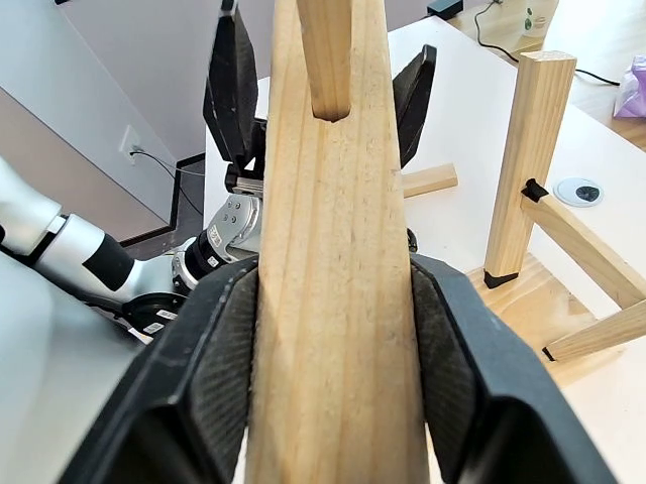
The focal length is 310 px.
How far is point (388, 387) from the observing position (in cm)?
7.4

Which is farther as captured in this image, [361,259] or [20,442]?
[20,442]

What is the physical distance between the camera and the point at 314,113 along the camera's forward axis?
10.2 centimetres

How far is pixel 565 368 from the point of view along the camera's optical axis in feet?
1.025

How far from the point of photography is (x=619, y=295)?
21.9 cm

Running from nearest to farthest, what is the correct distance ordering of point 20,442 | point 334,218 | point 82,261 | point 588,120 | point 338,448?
point 338,448 < point 334,218 < point 20,442 < point 82,261 < point 588,120

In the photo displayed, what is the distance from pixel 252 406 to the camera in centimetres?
7.4

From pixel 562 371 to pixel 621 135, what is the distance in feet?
1.411

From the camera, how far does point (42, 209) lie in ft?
1.042

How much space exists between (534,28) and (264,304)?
100.0 cm

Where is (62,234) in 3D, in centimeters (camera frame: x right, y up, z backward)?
(-28.2, 1.7, -32.2)

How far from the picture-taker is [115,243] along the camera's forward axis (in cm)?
35.7

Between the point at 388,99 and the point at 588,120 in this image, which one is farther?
the point at 588,120

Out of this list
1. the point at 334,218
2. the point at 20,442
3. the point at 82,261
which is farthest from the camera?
the point at 82,261

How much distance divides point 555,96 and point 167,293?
0.400m

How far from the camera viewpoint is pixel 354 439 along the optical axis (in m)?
0.070

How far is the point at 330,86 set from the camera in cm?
9.5

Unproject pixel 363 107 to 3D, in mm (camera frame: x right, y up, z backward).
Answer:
(11, 49, -104)

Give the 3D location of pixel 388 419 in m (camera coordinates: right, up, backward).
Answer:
(0.013, -0.039, -0.071)

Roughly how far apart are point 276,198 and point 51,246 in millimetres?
353

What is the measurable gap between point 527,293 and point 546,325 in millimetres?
37

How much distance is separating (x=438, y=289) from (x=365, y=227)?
1.09 inches
